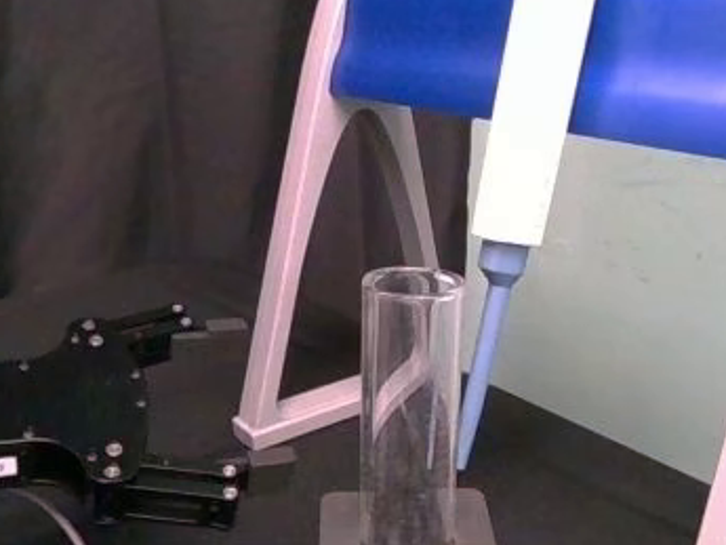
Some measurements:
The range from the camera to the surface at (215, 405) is 55 cm.
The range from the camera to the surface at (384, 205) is 92 cm.
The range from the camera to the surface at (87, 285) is 75 cm.
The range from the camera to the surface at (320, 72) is 46 cm.
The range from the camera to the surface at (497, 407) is 55 cm.
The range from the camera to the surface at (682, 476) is 47 cm.
